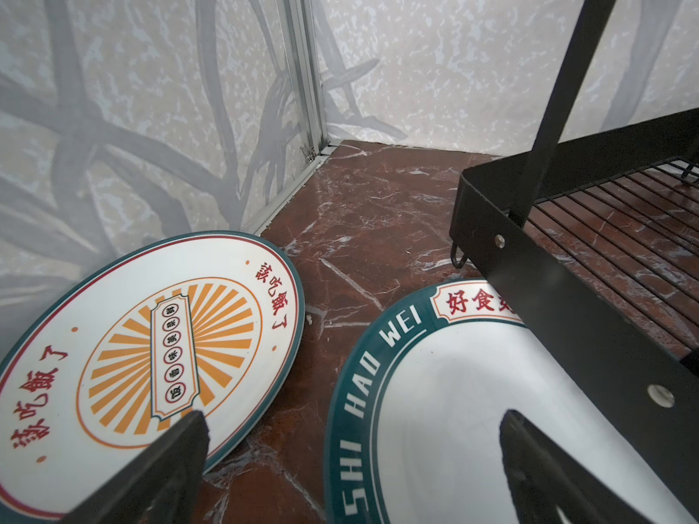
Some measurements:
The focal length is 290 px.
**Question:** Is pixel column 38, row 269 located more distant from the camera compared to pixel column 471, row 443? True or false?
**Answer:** True

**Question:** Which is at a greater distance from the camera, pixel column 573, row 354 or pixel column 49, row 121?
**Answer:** Pixel column 49, row 121

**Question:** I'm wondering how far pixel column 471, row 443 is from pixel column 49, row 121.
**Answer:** 33.5cm

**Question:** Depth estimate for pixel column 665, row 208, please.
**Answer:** 27.4cm

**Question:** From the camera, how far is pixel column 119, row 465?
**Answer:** 16.6cm

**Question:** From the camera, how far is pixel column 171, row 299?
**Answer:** 25.0cm

